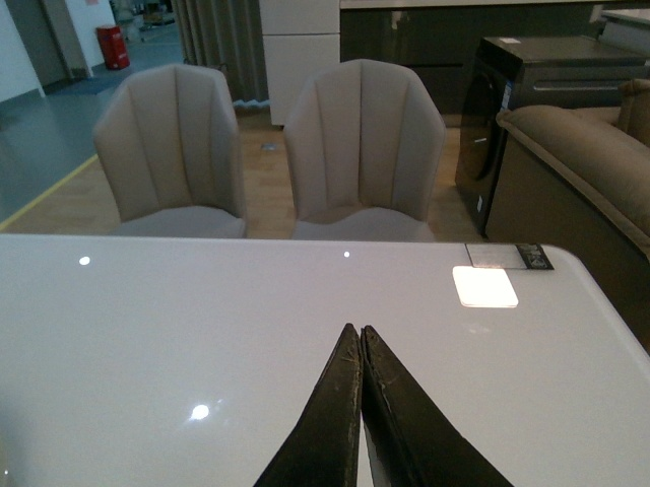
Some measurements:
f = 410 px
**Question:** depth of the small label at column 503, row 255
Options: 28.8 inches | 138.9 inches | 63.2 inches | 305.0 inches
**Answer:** 28.8 inches

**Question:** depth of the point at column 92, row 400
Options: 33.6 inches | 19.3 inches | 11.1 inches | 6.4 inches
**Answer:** 19.3 inches

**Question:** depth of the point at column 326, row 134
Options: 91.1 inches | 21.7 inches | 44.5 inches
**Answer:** 44.5 inches

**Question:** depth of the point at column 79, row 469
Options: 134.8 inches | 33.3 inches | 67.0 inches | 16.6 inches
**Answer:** 16.6 inches

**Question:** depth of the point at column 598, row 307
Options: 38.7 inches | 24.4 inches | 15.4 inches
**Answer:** 24.4 inches

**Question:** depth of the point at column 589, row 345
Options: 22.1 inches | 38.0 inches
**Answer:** 22.1 inches

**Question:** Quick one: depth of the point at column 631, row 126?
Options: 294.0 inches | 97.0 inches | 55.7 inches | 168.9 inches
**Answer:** 55.7 inches

